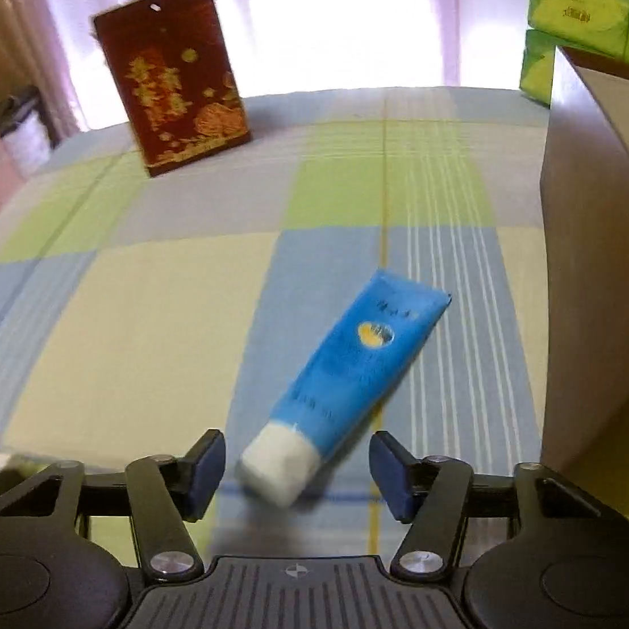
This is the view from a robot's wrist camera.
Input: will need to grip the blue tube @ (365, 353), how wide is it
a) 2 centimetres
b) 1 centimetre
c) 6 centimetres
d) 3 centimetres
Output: d
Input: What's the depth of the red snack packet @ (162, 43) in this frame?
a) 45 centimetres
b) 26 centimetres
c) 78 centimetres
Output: b
